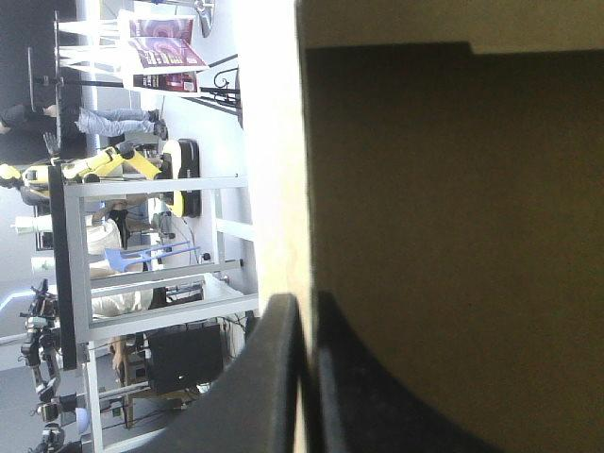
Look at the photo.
Prompt: Depth-wise, the point at (311, 299) or the point at (160, 52): which comes first?
Response: It looks like the point at (311, 299) is nearer.

Prompt: Taking 9 meters as the threshold, is the point at (126, 105) beyond it from the camera? Write 1 for yes and 0 for no.
Response: 0

Prompt: Estimate the distance from the camera to the point at (145, 138).
Response: The depth is 5.12 meters.

